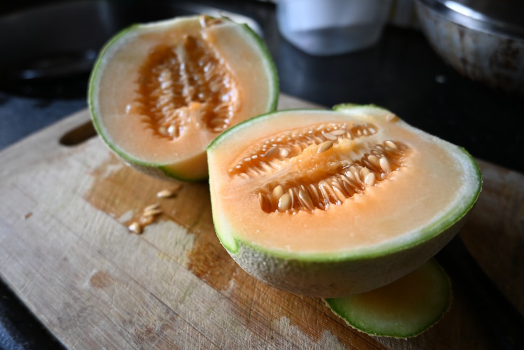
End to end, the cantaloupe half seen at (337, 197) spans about 140 mm.
